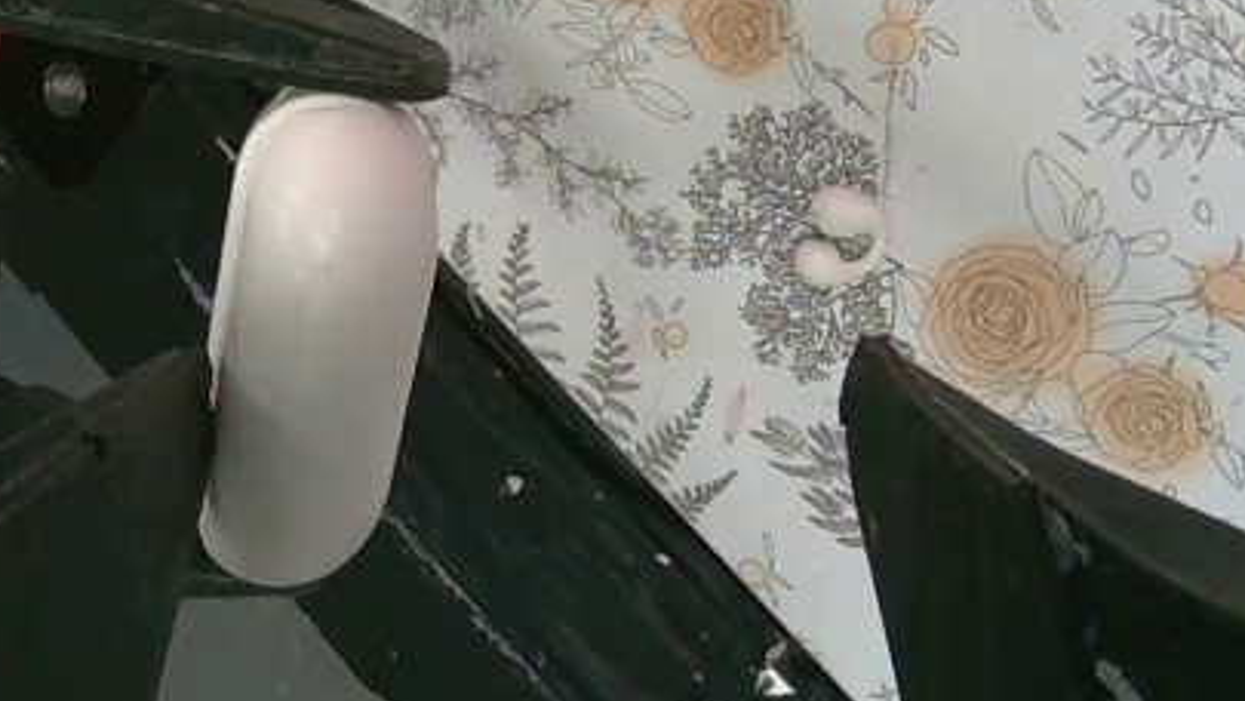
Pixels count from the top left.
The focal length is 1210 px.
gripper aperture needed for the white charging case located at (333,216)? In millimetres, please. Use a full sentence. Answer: A gripper closing on the white charging case located at (333,216) needs an opening of about 27 millimetres.
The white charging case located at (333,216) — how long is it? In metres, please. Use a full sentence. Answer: The estimate for the length of the white charging case located at (333,216) is 0.067 metres.
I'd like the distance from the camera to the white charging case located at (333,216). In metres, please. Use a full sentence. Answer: From the lens, the white charging case located at (333,216) is about 0.143 metres away.
